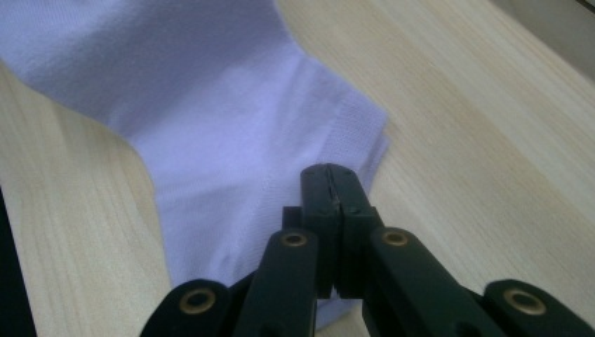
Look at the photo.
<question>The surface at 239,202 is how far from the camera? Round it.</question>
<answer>10 centimetres</answer>
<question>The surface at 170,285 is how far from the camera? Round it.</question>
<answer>11 centimetres</answer>
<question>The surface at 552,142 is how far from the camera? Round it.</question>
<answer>12 centimetres</answer>
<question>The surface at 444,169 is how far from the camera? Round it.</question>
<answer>12 centimetres</answer>
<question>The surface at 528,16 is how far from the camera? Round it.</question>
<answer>14 centimetres</answer>
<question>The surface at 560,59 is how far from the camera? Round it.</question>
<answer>13 centimetres</answer>
